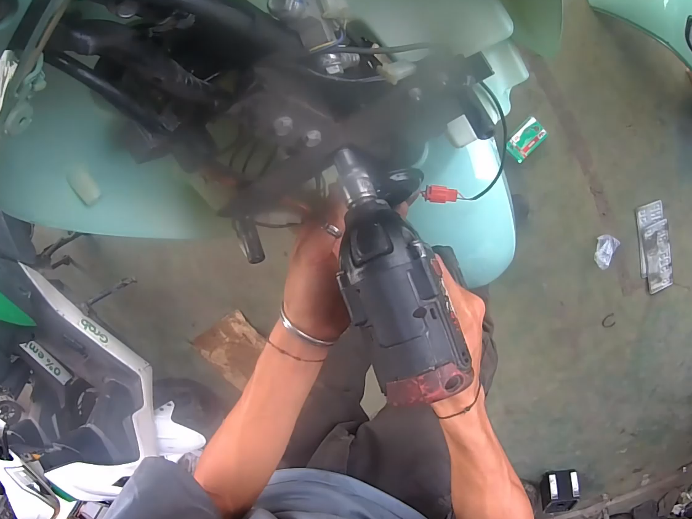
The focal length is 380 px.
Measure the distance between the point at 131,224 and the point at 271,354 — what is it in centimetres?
17.7

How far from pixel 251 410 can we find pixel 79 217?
9.33 inches

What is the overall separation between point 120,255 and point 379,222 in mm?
1604

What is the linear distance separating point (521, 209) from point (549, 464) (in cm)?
146.6

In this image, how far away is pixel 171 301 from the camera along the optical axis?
1.528 meters

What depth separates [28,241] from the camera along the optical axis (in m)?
1.149

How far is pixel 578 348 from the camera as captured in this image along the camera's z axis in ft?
4.047

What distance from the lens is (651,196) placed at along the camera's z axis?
942 mm

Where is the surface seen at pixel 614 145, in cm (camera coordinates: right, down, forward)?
(81.2, -36.2, 90.3)

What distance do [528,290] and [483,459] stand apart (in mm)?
1026

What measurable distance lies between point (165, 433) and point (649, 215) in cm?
198.2

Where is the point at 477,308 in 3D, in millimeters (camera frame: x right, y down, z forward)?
(99, 35, 272)

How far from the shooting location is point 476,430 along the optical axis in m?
0.281

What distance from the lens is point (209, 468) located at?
329 mm

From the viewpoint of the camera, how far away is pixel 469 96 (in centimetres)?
21.0

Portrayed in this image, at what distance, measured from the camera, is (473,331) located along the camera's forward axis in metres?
0.262

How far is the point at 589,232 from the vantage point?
104.2 cm

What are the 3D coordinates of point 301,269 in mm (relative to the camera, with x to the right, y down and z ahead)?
(-35, 8, 298)
